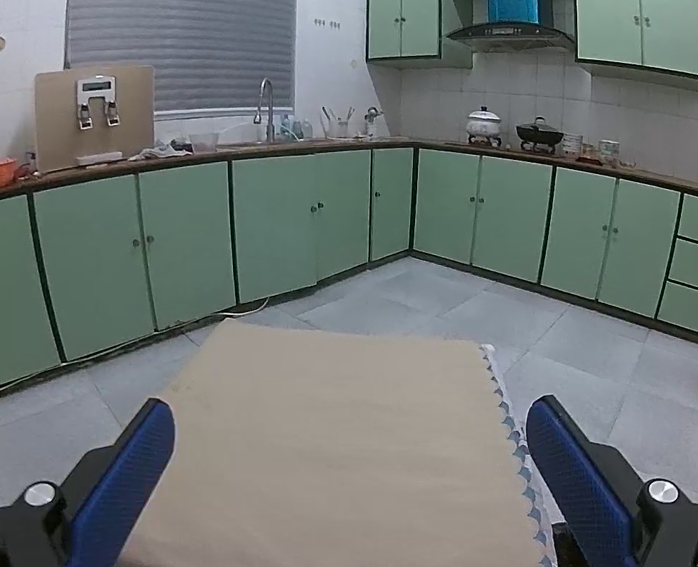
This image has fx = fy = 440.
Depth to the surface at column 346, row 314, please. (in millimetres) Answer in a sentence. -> Relative to the camera, the surface at column 346, row 314 sits at a depth of 2106 millimetres.
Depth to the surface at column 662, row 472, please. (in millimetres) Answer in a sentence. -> Relative to the camera, the surface at column 662, row 472 sits at a depth of 1020 millimetres.
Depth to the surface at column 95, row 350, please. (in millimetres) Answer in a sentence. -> Relative to the camera, the surface at column 95, row 350 sits at a depth of 1562 millimetres.
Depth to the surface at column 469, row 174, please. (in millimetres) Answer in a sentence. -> Relative to the camera, the surface at column 469, row 174 sits at a depth of 2477 millimetres.
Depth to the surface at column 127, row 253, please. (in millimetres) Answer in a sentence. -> Relative to the camera, the surface at column 127, row 253 sits at a depth of 1567 millimetres.
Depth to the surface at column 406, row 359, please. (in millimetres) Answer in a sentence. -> Relative to the camera, the surface at column 406, row 359 sits at a depth of 781 millimetres.
